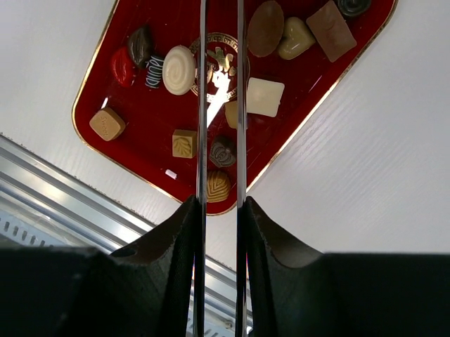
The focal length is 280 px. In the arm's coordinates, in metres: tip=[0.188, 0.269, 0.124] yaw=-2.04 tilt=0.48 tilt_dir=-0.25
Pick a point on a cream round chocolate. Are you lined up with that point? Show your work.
Cream round chocolate: pixel (178, 68)
Where the gripper would land: (236, 142)
Offset right in the picture ~ -0.046 m
Offset up in the picture ~ 0.062 m
Picture right, in the arm's axes = (cos(yaw), sin(yaw)) = (cos(-2.04), sin(-2.04)) = (-0.452, -0.892)
Picture up, in the arm's axes = (-sin(yaw), cos(yaw)) = (0.892, -0.452)
Move = offset right * picture right + offset up * picture up = -0.046 * (-0.452, -0.892) + 0.062 * (0.892, -0.452) = (0.076, 0.013) m
New position = tip + move = (0.188, 0.269) + (0.076, 0.013) = (0.264, 0.282) m
Length of the move = sqrt(0.076**2 + 0.013**2) = 0.077 m
Lined up (within 0.02 m)? 0.077 >= 0.02, so no
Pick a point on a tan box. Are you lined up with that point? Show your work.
Tan box: pixel (183, 140)
Where the gripper would land: (236, 142)
Offset right in the picture ~ -0.044 m
Offset up in the picture ~ 0.003 m
Picture right, in the arm's axes = (cos(yaw), sin(yaw)) = (cos(-2.04), sin(-2.04)) = (-0.452, -0.892)
Picture up, in the arm's axes = (-sin(yaw), cos(yaw)) = (0.892, -0.452)
Move = offset right * picture right + offset up * picture up = -0.044 * (-0.452, -0.892) + 0.003 * (0.892, -0.452) = (0.023, 0.038) m
New position = tip + move = (0.188, 0.269) + (0.023, 0.038) = (0.211, 0.307) m
Length of the move = sqrt(0.023**2 + 0.038**2) = 0.044 m
Lined up (within 0.02 m)? 0.044 >= 0.02, so no
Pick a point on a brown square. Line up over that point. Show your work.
Brown square: pixel (327, 24)
Where the gripper would land: (236, 142)
Offset right in the picture ~ 0.063 m
Offset up in the picture ~ 0.093 m
Picture right, in the arm's axes = (cos(yaw), sin(yaw)) = (cos(-2.04), sin(-2.04)) = (-0.452, -0.892)
Picture up, in the arm's axes = (-sin(yaw), cos(yaw)) = (0.892, -0.452)
Move = offset right * picture right + offset up * picture up = 0.063 * (-0.452, -0.892) + 0.093 * (0.892, -0.452) = (0.054, -0.098) m
New position = tip + move = (0.188, 0.269) + (0.054, -0.098) = (0.242, 0.171) m
Length of the move = sqrt(0.054**2 + (-0.098)**2) = 0.112 m
Lined up before moving (within 0.02 m)? 0.112 >= 0.02, so no
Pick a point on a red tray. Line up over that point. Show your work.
Red tray: pixel (152, 114)
Where the gripper would land: (236, 142)
Offset right in the picture ~ -0.076 m
Offset up in the picture ~ 0.022 m
Picture right, in the arm's axes = (cos(yaw), sin(yaw)) = (cos(-2.04), sin(-2.04)) = (-0.452, -0.892)
Picture up, in the arm's axes = (-sin(yaw), cos(yaw)) = (0.892, -0.452)
Move = offset right * picture right + offset up * picture up = -0.076 * (-0.452, -0.892) + 0.022 * (0.892, -0.452) = (0.054, 0.058) m
New position = tip + move = (0.188, 0.269) + (0.054, 0.058) = (0.242, 0.327) m
Length of the move = sqrt(0.054**2 + 0.058**2) = 0.079 m
Lined up before moving (within 0.02 m)? 0.079 >= 0.02, so no
